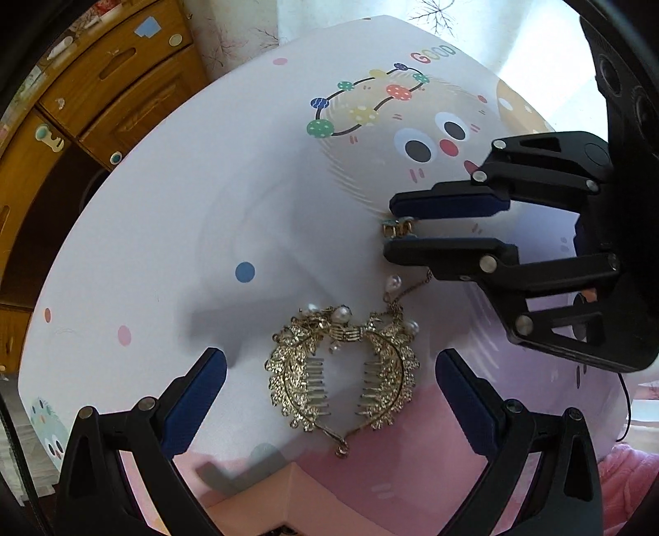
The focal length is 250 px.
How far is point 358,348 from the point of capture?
11.9 cm

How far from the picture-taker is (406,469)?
0.361 ft

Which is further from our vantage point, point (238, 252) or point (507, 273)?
point (238, 252)

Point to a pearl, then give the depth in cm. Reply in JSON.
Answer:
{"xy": [392, 283], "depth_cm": 12.5}

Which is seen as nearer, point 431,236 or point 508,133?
point 431,236

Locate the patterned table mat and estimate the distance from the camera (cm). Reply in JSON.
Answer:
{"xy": [164, 248], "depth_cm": 12.3}

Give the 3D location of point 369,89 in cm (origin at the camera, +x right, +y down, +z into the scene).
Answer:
(3.1, -14.0, 14.8)

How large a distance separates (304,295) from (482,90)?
255mm

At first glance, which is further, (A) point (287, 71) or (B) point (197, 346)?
(A) point (287, 71)

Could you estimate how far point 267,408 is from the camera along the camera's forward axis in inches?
4.45

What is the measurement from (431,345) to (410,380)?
21mm

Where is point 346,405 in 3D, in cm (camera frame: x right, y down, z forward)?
(0.9, 6.2, 11.4)

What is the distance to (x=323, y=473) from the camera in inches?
4.27

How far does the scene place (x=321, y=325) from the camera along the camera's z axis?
11.6cm

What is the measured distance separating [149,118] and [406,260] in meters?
0.642

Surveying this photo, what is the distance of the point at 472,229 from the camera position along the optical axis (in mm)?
134

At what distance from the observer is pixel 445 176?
13.8cm

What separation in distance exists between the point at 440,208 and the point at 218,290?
4.64 inches

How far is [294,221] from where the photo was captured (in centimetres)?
12.8
